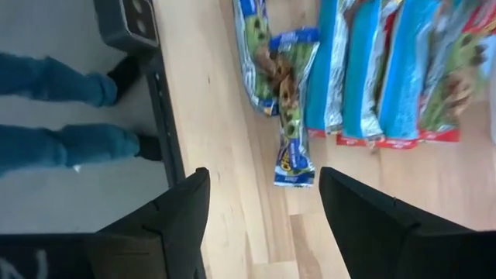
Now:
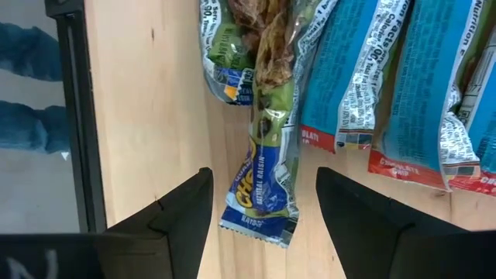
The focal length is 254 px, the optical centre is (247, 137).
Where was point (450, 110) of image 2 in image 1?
[370, 110]
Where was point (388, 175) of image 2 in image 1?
[345, 145]
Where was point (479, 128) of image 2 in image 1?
[383, 116]
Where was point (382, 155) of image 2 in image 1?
[341, 135]
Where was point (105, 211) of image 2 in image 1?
hidden
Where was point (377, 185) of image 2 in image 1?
[342, 151]
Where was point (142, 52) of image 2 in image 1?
[204, 90]
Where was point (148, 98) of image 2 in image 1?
[211, 117]
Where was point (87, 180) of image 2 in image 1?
[174, 170]
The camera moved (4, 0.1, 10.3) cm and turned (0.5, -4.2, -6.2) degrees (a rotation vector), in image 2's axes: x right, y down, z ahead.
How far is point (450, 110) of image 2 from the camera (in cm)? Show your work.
Same point in image 1: (370, 110)
Lens distortion: small
With the camera's turn undone = (370, 110) rotated by (-0.5, 4.2, 6.2) degrees = (396, 126)
Parallax in x = 396 - 450 = -54 px
Pixels from centre = 396 - 247 = 149 px
Depth = (focal length * move right - pixels from centre * move ahead) / parallax = (254 * 4 - 149 * 10.3) / (-54) = (1016 - 1534.7) / (-54) = -518.7 / (-54) = 9.6 cm
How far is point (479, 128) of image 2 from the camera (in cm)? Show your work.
Same point in image 1: (383, 116)
Lens distortion: small
With the camera's turn undone = (383, 116) rotated by (-0.5, 4.2, 6.2) degrees = (409, 134)
Parallax in x = 409 - 479 = -70 px
Pixels from centre = 409 - 247 = 162 px
Depth = (focal length * move right - pixels from centre * move ahead) / parallax = (254 * 4 - 162 * 10.3) / (-70) = (1016 - 1668.6) / (-70) = -652.6 / (-70) = 9.3 cm
